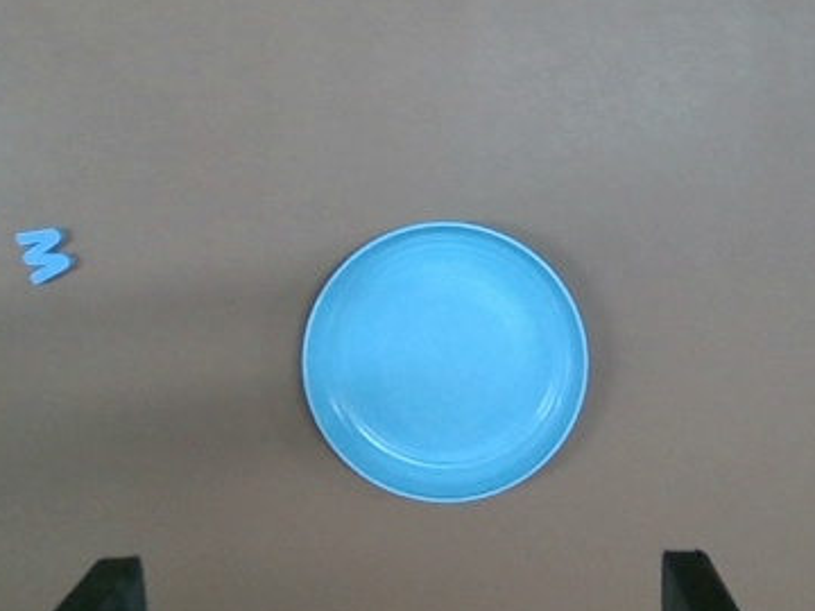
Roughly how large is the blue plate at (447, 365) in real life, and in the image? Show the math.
Physical size ≈ 19.7 cm
Edge pixels: (304, 362), (587, 362)
Apparent size = 587 - 304 = 283 px
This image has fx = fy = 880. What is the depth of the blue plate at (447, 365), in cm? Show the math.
Depth = focal length · physical size / apparent size = 880 · 19.7 / 283 = 61.3 cm
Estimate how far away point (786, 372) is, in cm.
62.8
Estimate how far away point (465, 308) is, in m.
0.624
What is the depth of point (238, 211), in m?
0.624
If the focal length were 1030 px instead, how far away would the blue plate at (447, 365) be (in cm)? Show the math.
Depth = focal length · physical size / apparent size = 1030 · 19.7 / 283 = 71.7 cm
